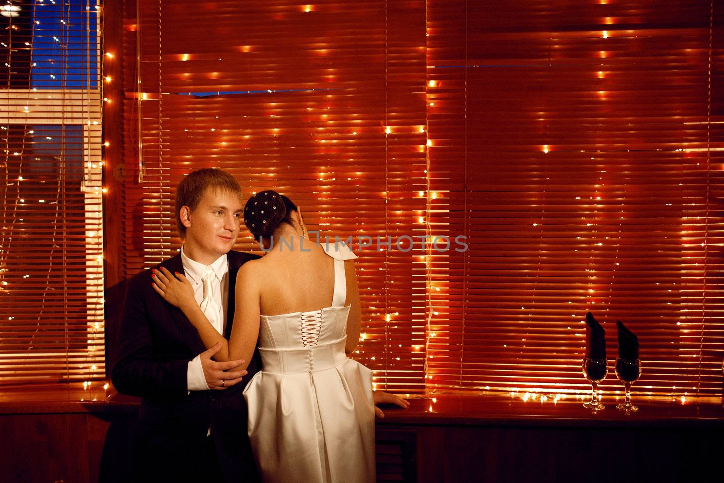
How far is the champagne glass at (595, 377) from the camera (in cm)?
211.3
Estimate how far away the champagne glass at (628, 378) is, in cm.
211.5
